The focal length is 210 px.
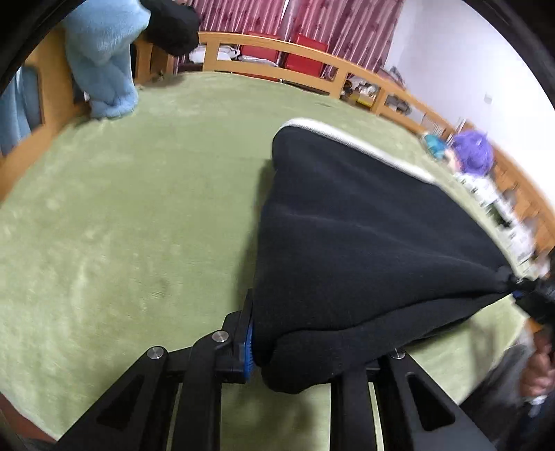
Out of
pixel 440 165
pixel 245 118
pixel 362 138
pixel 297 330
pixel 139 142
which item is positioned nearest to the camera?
pixel 297 330

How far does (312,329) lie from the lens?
8.2cm

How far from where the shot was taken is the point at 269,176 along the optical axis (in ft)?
0.92

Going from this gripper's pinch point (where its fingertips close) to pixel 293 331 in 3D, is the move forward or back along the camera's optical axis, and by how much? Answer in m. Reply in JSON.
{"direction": "back", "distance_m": 0.047}

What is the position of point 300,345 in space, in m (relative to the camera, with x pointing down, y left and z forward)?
(0.041, -0.010, 0.075)

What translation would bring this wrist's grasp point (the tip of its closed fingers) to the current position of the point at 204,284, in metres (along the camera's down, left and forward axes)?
(0.000, 0.054, 0.027)

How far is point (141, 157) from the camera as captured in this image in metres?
0.25

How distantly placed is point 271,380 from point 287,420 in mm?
64

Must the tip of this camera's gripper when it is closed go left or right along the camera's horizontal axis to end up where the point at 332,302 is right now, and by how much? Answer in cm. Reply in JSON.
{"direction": "right", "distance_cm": 2.5}

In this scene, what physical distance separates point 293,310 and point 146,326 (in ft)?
0.35

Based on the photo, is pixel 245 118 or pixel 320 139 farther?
pixel 245 118

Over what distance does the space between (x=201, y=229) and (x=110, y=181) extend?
15.3 cm

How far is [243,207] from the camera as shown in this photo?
227 millimetres

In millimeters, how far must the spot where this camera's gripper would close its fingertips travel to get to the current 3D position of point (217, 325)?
47

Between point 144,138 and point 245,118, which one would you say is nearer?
point 144,138

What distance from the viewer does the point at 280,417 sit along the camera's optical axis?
0.10 meters

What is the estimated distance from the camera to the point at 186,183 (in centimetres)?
23.2

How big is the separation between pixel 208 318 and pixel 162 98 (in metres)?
0.64

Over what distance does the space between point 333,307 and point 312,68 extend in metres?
2.34

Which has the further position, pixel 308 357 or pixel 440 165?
pixel 440 165

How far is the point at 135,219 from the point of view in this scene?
0.18 meters

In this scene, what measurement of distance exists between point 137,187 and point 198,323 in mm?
178

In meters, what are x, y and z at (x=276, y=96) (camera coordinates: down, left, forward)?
(-0.524, -0.008, 0.654)

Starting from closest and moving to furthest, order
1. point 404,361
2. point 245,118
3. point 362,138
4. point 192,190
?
point 404,361
point 192,190
point 245,118
point 362,138

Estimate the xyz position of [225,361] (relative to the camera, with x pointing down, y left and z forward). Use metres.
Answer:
(0.043, 0.017, 0.065)

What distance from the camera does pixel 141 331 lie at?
0.386ft

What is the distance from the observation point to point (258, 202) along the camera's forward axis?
9.43 inches
